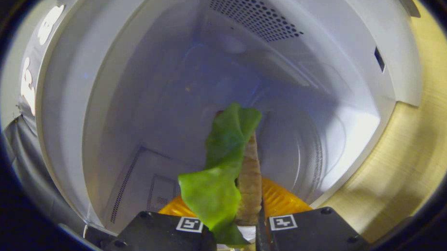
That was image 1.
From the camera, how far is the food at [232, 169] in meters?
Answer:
approximately 0.087 metres
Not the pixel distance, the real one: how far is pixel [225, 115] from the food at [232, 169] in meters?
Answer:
approximately 0.044 metres
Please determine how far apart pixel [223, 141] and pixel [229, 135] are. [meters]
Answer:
approximately 0.006 metres
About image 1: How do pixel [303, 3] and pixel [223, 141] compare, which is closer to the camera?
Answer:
pixel [303, 3]
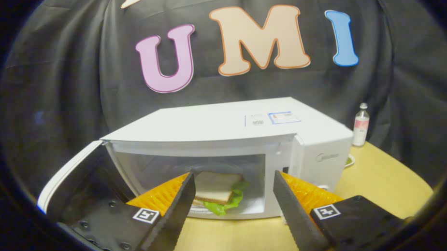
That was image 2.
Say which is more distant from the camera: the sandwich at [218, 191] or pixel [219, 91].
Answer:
pixel [219, 91]
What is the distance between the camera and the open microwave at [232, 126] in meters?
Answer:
approximately 0.248 metres
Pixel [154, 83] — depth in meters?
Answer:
approximately 0.627 metres
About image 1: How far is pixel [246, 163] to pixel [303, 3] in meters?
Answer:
approximately 0.115 metres
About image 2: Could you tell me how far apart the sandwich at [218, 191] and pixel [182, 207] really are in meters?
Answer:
approximately 0.218 metres
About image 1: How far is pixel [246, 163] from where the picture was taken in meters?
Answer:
approximately 0.106 metres
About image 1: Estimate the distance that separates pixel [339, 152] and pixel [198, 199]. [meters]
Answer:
approximately 0.133 metres
